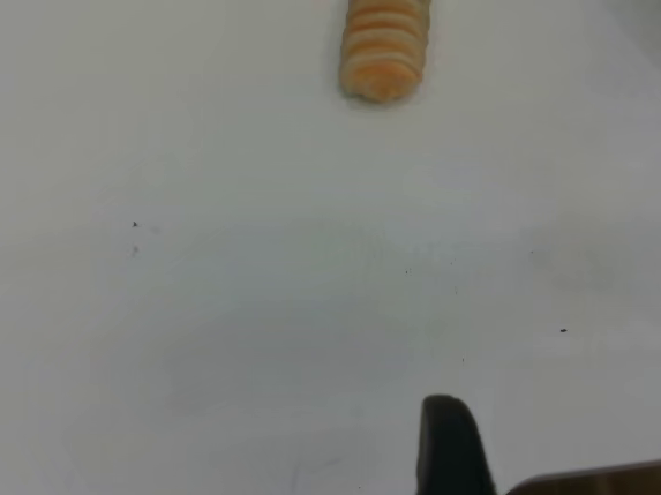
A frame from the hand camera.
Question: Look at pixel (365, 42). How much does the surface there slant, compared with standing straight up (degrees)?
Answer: 66

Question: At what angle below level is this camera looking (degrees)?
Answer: 61

